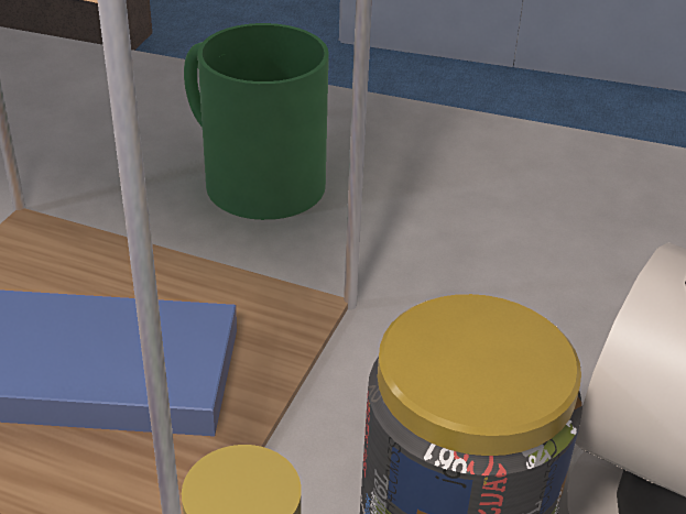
Say how much deeper the box at (93, 363) sits than the jar at (465, 449).
a) 180 millimeters b) 114 millimeters c) 72 millimeters d) 46 millimeters
-> a
Say how much deeper the surface at (193, 171) sits than the surface at (356, 153).
a) 100 millimeters b) 188 millimeters
-> b
Say how much deeper the surface at (612, 207) sits than the surface at (459, 381).
a) 190 millimeters b) 346 millimeters c) 628 millimeters d) 105 millimeters
-> b
